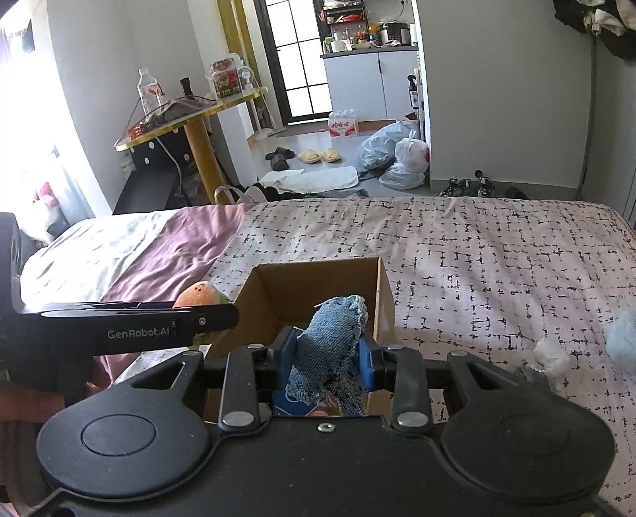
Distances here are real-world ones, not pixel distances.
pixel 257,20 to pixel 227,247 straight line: 3155 millimetres
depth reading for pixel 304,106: 2997 millimetres
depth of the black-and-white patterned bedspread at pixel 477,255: 445 millimetres
